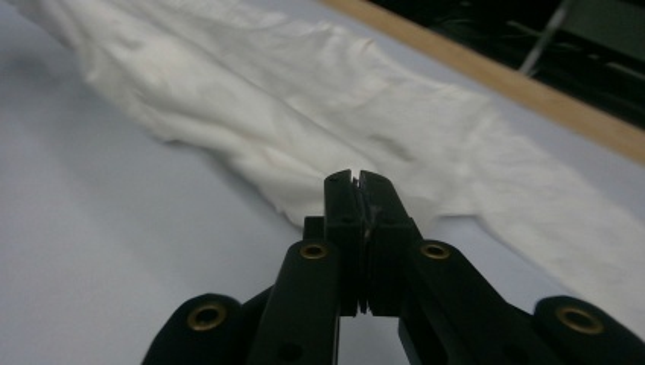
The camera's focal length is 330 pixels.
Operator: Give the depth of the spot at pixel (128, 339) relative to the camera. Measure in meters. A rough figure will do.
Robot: The spot at pixel (128, 339) sits about 0.17 m away.
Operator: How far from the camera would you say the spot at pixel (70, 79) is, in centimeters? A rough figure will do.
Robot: Maybe 29 cm.
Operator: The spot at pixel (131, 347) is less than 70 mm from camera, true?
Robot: No
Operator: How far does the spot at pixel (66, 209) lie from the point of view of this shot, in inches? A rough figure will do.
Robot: The camera is 8 in from the spot at pixel (66, 209).
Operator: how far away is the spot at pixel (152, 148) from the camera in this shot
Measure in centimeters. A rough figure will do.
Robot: The camera is 25 cm from the spot at pixel (152, 148).
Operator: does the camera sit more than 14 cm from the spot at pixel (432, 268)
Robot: No
